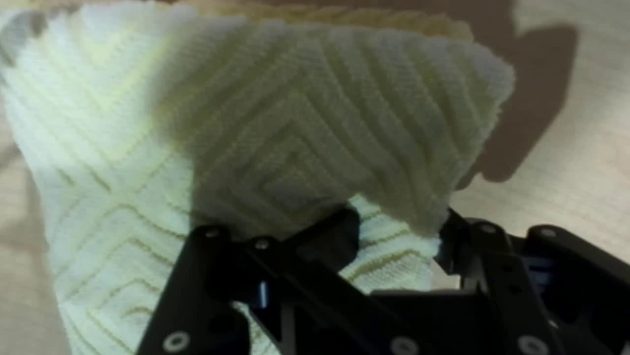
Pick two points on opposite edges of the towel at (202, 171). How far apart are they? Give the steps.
True span ≈ 16.7 cm
Endpoints: (36, 184), (479, 151)
Apparent span = sqrt((479 - 36)^2 + (184 - 151)^2) = 444 px
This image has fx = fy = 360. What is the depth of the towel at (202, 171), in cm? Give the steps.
Depth = focal length * true span / apparent span = 360 * 16.7 / 444 = 13.5 cm
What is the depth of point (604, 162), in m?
0.164
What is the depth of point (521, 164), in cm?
16.3
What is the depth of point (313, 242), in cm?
11.7
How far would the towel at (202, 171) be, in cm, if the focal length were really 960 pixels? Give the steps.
Depth = focal length * true span / apparent span = 960 * 16.7 / 444 = 36.1 cm
